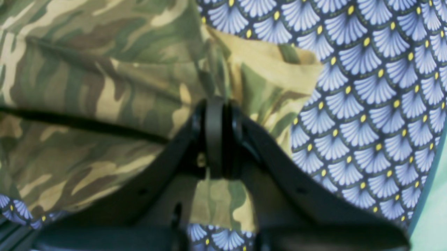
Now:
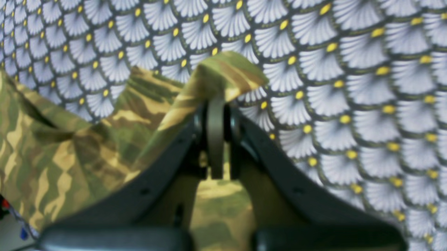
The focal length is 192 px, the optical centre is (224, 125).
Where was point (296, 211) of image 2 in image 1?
on the gripper
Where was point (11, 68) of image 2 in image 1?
out of view
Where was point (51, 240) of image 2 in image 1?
on the gripper
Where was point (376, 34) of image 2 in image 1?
out of view
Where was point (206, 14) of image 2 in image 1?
out of view
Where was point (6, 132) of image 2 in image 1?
out of view
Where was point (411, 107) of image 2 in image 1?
out of view
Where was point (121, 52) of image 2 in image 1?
out of view
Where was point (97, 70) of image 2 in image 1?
out of view
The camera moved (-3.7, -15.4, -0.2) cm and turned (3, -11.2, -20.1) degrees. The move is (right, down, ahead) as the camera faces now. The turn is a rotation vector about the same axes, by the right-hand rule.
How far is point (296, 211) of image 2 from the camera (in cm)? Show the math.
In image 1: it moves with the camera, so can't triangulate
Estimated depth ≈ 5.2 cm
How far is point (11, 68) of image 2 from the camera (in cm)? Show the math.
In image 1: out of view, so can't triangulate
Estimated depth ≈ 20.1 cm
